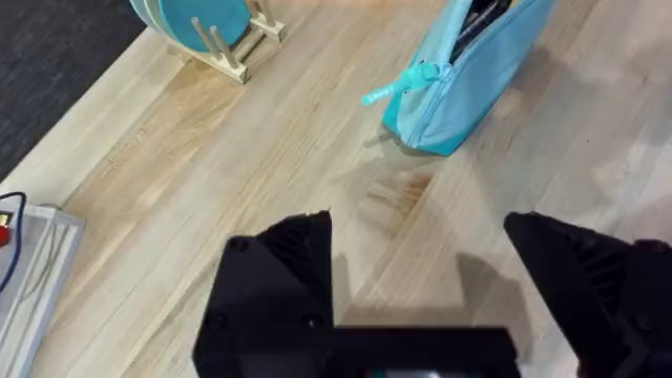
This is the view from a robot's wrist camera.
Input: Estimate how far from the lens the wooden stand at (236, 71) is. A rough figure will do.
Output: 42 centimetres.
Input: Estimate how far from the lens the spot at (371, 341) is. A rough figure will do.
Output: 9 centimetres.
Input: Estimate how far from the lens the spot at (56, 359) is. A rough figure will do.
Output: 36 centimetres.
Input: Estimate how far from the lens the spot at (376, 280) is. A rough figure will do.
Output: 34 centimetres.
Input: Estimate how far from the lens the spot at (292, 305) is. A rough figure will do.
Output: 11 centimetres.
